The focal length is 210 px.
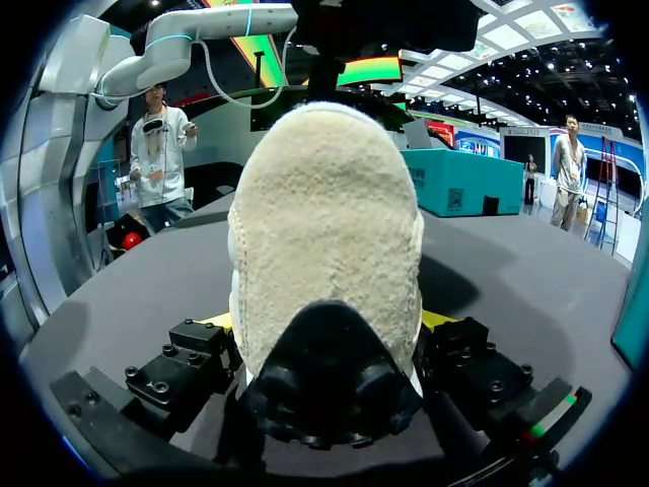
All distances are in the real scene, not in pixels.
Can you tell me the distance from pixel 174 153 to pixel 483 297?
1688 millimetres

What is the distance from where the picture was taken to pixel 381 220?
67 millimetres

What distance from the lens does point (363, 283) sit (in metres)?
0.06

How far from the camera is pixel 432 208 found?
427mm

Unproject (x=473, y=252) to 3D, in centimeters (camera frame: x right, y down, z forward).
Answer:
(19.9, 2.4, 24.2)

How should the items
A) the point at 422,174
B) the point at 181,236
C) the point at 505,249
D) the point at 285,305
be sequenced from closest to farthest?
1. the point at 285,305
2. the point at 505,249
3. the point at 181,236
4. the point at 422,174

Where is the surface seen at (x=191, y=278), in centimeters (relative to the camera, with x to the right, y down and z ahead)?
(-15.4, 5.0, 20.7)

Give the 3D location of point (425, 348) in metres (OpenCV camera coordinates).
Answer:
(0.041, 0.047, 0.074)

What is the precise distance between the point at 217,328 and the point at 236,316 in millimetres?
16

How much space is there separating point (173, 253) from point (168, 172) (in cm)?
130.9

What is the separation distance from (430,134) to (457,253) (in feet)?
9.30

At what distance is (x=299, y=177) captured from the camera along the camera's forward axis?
0.217 feet

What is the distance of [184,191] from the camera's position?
4.287ft

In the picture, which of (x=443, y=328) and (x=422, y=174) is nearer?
(x=443, y=328)

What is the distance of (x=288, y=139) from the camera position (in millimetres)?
67

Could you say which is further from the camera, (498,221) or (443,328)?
(498,221)

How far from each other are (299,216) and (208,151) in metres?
2.95

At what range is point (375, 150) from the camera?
0.07 meters

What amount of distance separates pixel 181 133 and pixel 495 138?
8.35 meters

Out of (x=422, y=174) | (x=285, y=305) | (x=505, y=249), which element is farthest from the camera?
(x=422, y=174)

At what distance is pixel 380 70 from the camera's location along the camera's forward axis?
16.361 ft

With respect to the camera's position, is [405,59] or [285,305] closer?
[285,305]

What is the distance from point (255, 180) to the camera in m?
0.07
